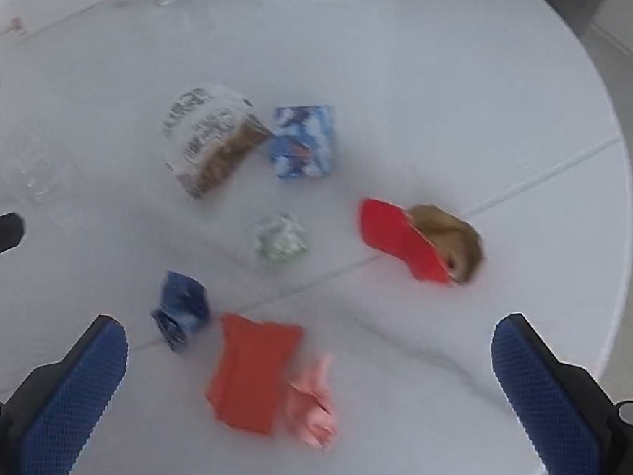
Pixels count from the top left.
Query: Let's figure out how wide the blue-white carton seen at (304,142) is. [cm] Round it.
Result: About 5cm across.
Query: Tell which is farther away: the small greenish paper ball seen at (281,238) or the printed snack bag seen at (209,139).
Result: It's the printed snack bag.
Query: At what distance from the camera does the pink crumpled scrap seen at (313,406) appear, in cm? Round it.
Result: Roughly 25cm.
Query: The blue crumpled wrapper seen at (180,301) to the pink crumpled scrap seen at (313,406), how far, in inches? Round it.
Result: ~5in
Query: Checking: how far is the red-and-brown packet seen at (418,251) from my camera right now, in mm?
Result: It's 290mm away.
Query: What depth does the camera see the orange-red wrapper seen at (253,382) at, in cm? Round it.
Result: About 26cm from the camera.
